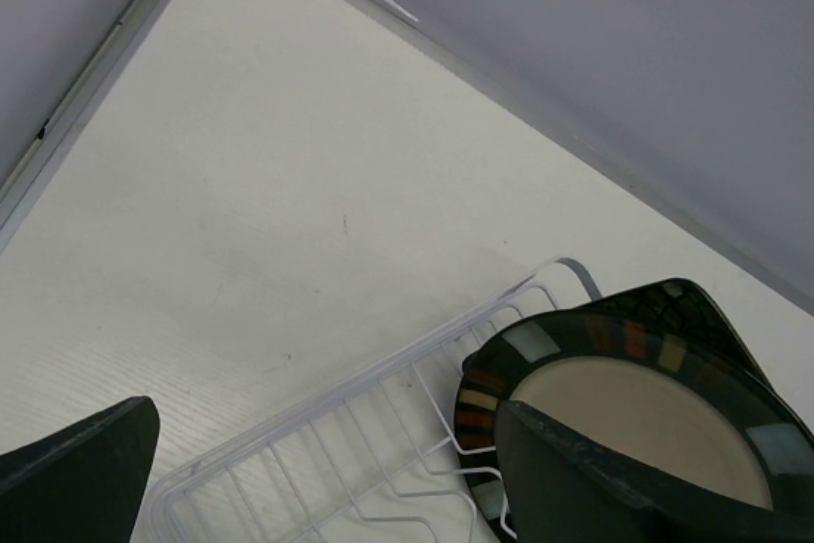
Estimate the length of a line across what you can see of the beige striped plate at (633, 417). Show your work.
Actual size ≈ 18.6 cm
Edge pixels: (463, 379), (800, 423)
Apparent size = √((800 − 463)² + (423 − 379)²) = 340 px
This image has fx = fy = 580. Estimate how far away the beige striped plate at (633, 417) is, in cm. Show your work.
Distance from the camera = focal length × actual size ÷ apparent size = 580 × 18.6 ÷ 340 = 31.7 cm
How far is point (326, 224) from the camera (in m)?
0.44
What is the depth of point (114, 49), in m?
0.42
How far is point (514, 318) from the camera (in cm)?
48.4
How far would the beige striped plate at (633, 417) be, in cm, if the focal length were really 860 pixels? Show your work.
Distance from the camera = focal length × actual size ÷ apparent size = 860 × 18.6 ÷ 340 = 47.0 cm
